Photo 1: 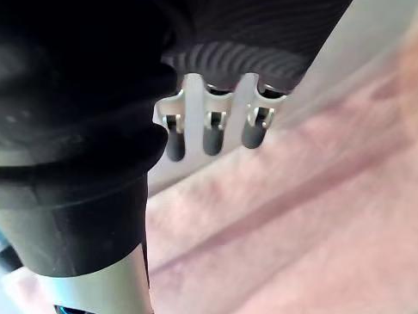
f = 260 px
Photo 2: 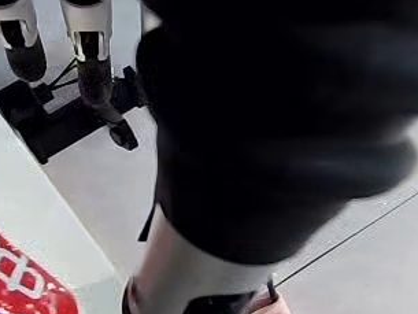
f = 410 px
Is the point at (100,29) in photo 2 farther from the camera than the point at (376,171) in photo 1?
No.
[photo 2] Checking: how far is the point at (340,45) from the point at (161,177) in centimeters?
4.8 centimetres.
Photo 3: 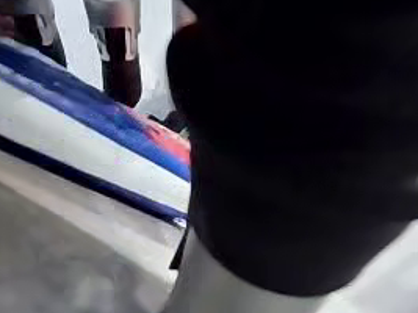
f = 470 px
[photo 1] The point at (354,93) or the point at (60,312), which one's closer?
The point at (60,312).
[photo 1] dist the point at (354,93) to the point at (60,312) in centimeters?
30.7 centimetres.
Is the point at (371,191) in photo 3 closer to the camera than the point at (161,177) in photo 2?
Yes.
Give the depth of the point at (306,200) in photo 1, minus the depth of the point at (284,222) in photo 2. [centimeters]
21.1 centimetres.
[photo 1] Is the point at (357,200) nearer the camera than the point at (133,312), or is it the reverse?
The point at (133,312).
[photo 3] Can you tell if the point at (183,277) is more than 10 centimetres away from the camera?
No.
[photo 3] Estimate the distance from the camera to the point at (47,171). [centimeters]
9.4 centimetres.
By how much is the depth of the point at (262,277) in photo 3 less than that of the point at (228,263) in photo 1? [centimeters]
21.3 centimetres.
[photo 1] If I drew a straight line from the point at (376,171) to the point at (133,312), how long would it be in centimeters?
30.5 centimetres.
